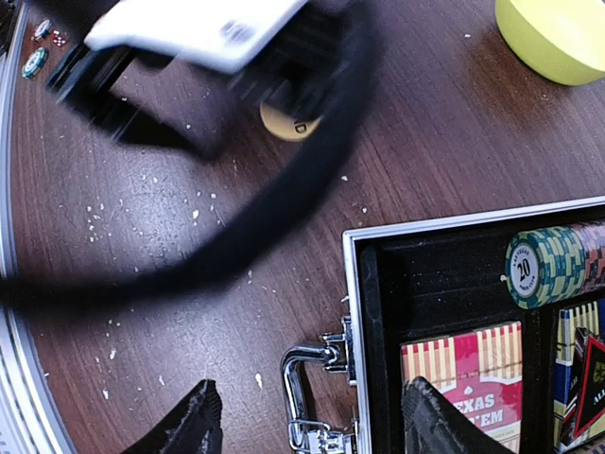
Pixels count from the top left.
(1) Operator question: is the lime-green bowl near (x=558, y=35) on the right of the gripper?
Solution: Yes
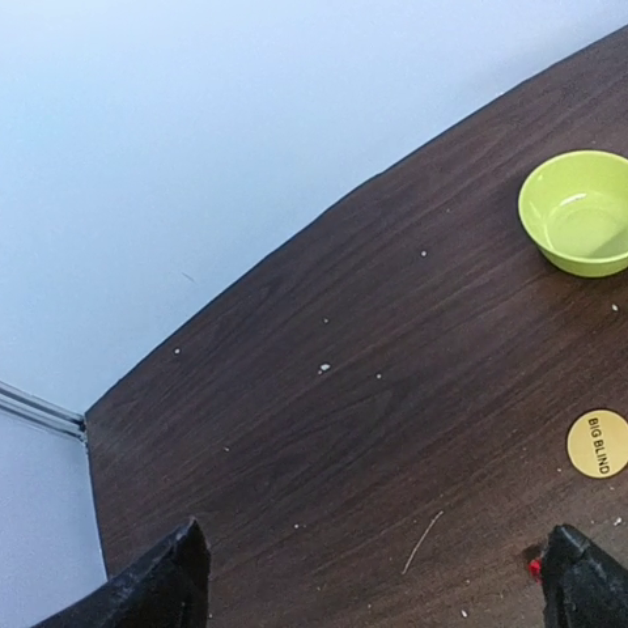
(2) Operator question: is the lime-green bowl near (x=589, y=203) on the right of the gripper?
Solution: Yes
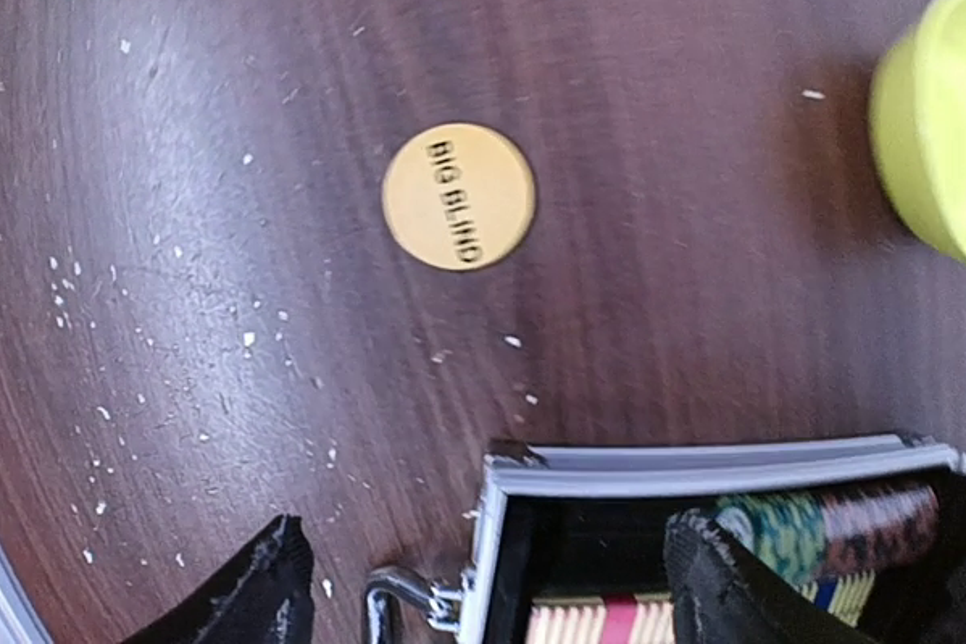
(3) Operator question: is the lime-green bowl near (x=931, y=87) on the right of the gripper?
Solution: Yes
